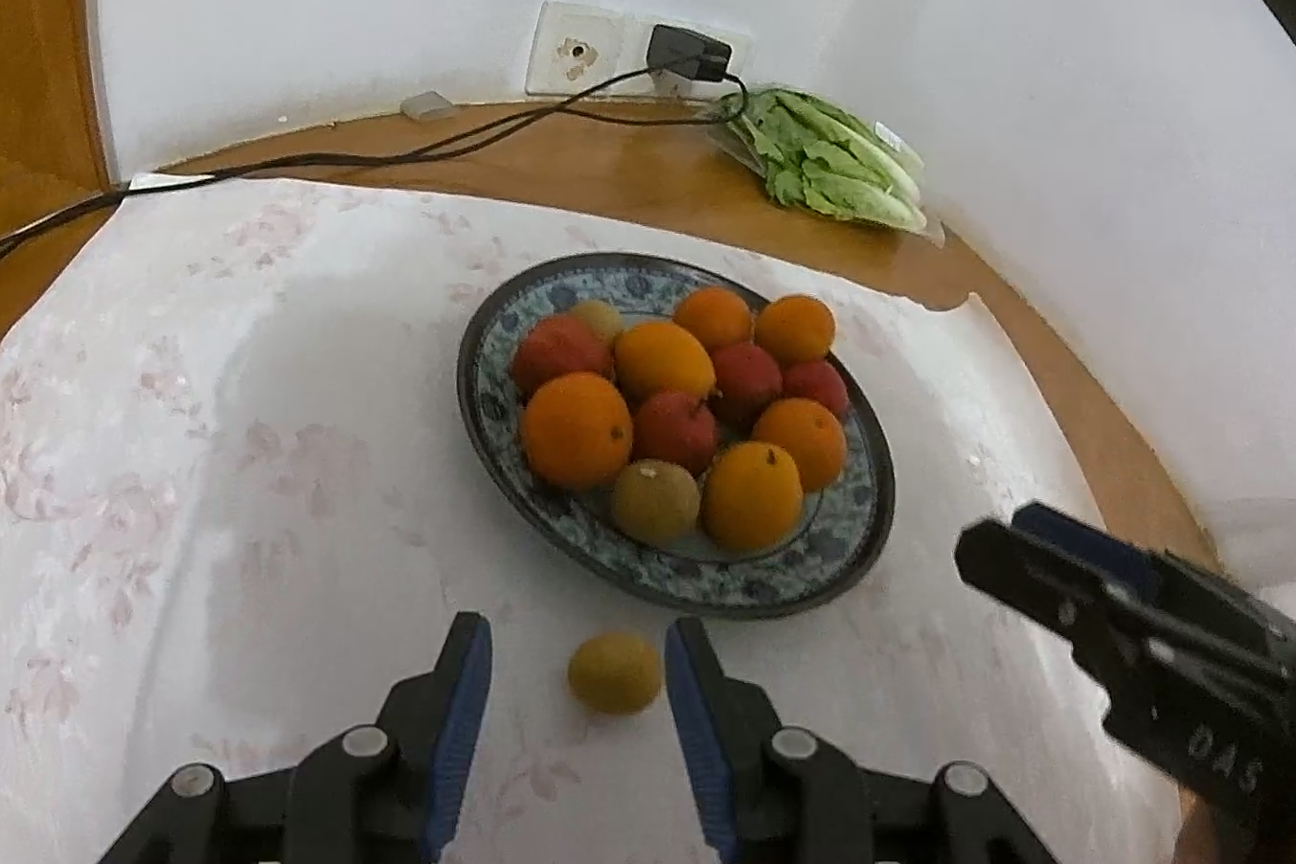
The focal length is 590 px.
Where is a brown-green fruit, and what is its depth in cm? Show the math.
Location: (653, 502)
Edges: (611, 494), (698, 511)
Apparent size = sqrt((698 - 611)**2 + (511 - 494)**2) = 89 px
True size ~ 2.7 cm
Depth = focal length * true size / apparent size = 590 * 2.7 / 89 = 17.9 cm
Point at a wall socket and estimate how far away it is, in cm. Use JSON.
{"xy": [584, 48], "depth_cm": 40.2}
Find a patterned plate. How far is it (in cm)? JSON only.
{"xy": [845, 523], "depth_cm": 20.5}
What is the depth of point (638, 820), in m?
0.140
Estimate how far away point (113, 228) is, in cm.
22.9
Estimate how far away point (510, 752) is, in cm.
14.4
